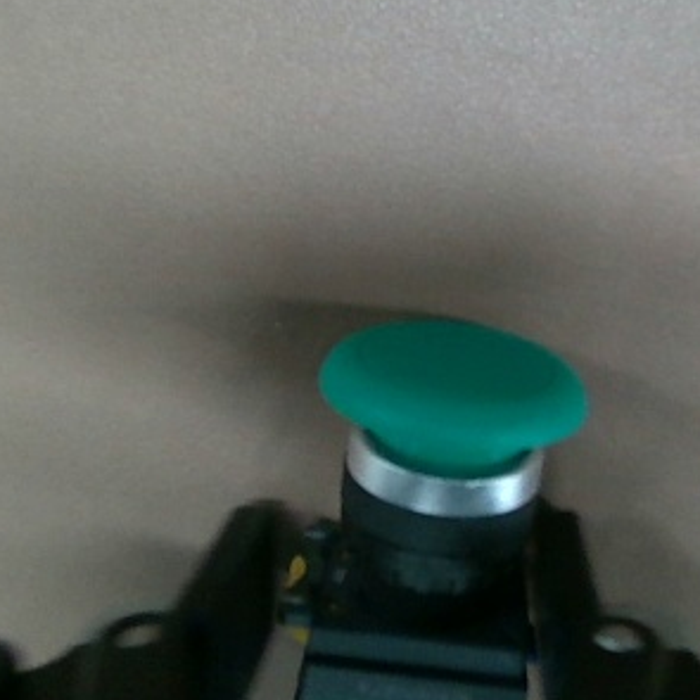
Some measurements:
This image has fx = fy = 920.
**Question:** Need the green cap located at [456, 399]'s length. Answer in cm.
**Answer:** 3.7

